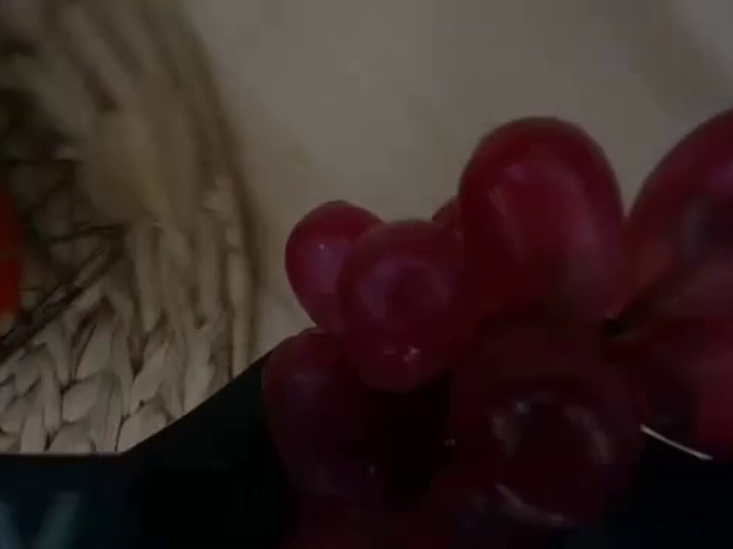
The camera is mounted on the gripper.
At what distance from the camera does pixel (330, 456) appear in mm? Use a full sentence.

From the viewpoint of this photo, pixel (330, 456) is 69 millimetres away.

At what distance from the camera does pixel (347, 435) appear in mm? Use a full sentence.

From the viewpoint of this photo, pixel (347, 435) is 69 millimetres away.

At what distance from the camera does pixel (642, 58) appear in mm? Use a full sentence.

From the viewpoint of this photo, pixel (642, 58) is 127 millimetres away.

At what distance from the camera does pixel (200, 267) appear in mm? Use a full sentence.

From the viewpoint of this photo, pixel (200, 267) is 159 millimetres away.

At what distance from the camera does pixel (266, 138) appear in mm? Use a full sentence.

From the viewpoint of this photo, pixel (266, 138) is 150 millimetres away.

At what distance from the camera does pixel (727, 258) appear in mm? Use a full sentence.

From the viewpoint of this photo, pixel (727, 258) is 69 millimetres away.

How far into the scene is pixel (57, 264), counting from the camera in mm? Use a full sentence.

The distance between the lens and pixel (57, 264) is 167 millimetres.

